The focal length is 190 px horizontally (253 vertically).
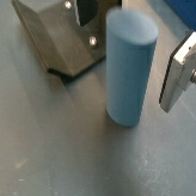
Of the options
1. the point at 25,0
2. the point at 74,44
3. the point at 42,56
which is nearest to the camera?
the point at 42,56

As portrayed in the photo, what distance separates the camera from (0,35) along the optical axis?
29.2 cm

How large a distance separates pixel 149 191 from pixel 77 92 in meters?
0.12

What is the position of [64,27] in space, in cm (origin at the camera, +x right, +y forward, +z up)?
(-5.1, 28.5, 8.1)

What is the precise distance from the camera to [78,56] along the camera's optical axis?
25.8 centimetres

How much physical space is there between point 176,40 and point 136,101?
0.470ft

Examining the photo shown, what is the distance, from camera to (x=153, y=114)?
0.22 meters

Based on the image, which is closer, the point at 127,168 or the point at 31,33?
the point at 127,168

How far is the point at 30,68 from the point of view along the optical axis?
262 millimetres

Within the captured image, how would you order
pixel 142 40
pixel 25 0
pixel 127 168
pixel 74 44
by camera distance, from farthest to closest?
pixel 25 0, pixel 74 44, pixel 127 168, pixel 142 40

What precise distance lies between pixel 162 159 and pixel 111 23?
0.12 meters

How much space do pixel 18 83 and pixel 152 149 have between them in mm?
180

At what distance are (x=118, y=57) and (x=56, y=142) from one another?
11.0cm

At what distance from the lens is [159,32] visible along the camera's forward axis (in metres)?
0.28

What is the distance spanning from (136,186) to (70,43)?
16.9 centimetres

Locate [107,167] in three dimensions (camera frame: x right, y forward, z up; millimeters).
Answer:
(10, 199, -55)

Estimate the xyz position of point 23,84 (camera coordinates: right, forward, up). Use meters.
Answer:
(-0.096, 0.251, 0.014)

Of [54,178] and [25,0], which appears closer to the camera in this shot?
[54,178]

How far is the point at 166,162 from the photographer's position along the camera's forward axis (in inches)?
7.79

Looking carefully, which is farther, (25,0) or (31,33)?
(25,0)

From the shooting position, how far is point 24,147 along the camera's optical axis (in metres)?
0.21

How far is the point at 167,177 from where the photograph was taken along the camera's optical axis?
191 mm

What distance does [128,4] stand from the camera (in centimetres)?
31.4
